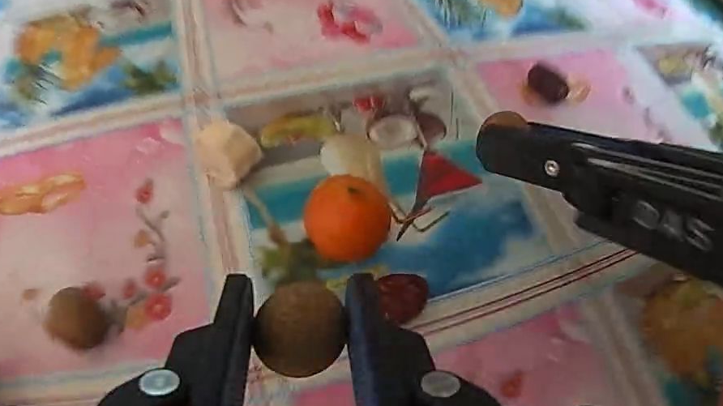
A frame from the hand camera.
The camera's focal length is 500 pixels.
**Question:** How much jaw opening does the orange fruit require? In cm, please.
**Answer:** 3.2 cm

**Question:** Tell me the distance between the camera and the orange fruit. In cm, please.
**Answer:** 17.8 cm

